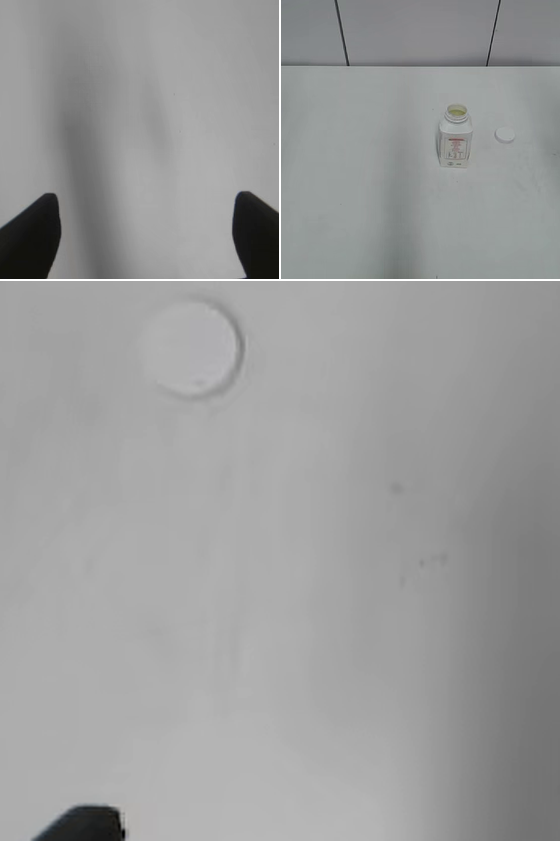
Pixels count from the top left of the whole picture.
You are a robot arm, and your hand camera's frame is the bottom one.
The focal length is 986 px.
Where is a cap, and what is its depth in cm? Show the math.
Location: (192, 348)
Opposite edges: (141, 341), (242, 357)
Size in pixels = √((242 - 141)² + (357 - 341)²) = 102 px
Physical size ≈ 4.2 cm
Distance from the camera = focal length · physical size / size in pixels = 986 · 4.2 / 102 = 40.6 cm
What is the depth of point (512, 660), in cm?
39.3
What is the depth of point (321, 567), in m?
0.40
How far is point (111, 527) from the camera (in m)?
0.40
